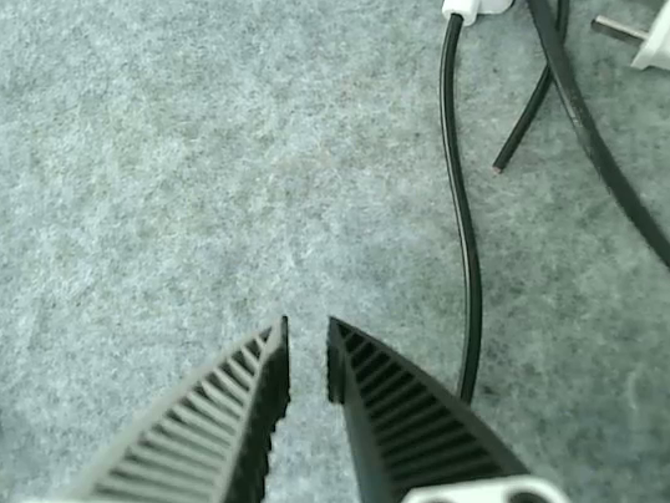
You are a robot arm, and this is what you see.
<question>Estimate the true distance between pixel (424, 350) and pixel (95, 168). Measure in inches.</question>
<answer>5.0 inches</answer>
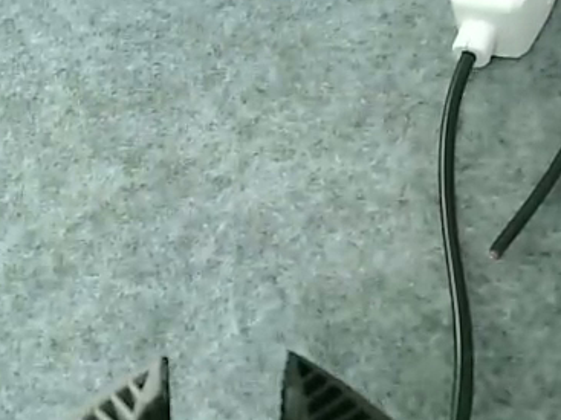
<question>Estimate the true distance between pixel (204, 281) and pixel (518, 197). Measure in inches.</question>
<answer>3.2 inches</answer>
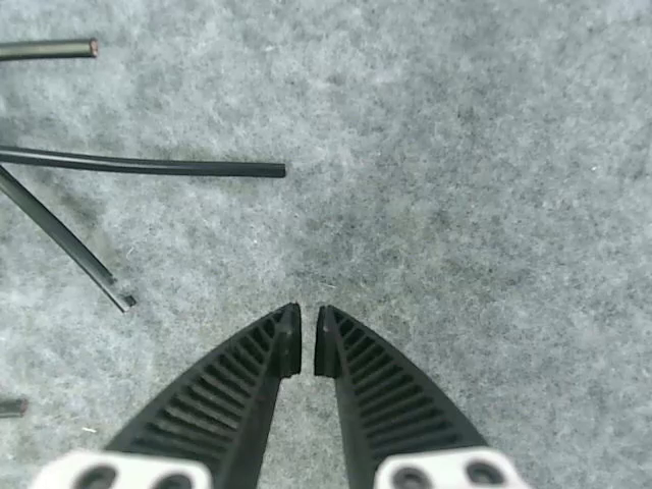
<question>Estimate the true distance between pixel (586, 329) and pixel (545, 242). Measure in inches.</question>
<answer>1.2 inches</answer>
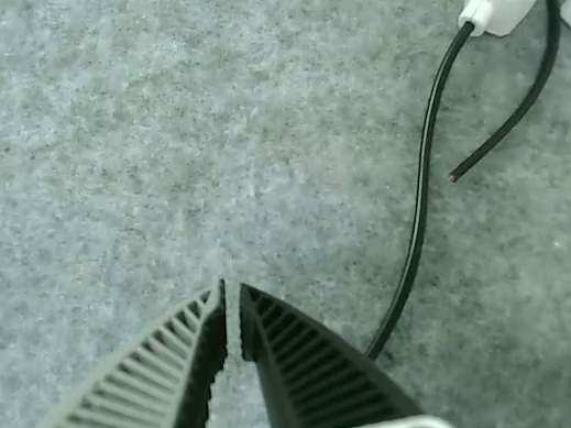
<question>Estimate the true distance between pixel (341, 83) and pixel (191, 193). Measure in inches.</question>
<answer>2.5 inches</answer>
